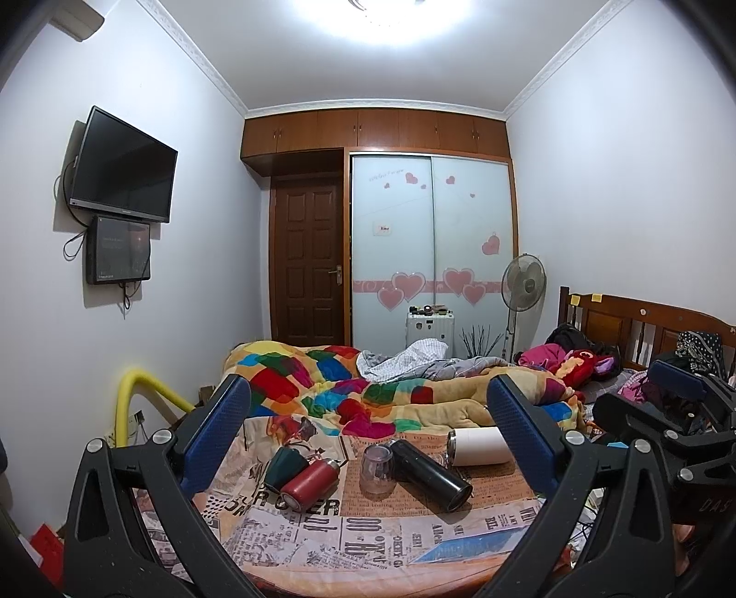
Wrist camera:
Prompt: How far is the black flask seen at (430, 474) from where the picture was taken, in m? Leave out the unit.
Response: 0.429

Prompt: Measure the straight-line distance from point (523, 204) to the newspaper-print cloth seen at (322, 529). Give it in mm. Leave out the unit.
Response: 2655

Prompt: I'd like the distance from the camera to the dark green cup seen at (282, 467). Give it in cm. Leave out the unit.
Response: 44.8

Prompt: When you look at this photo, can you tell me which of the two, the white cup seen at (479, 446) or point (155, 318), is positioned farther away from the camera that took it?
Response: point (155, 318)

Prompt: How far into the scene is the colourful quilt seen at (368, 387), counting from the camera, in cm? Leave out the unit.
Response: 108.5

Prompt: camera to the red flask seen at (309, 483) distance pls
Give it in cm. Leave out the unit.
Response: 42.1

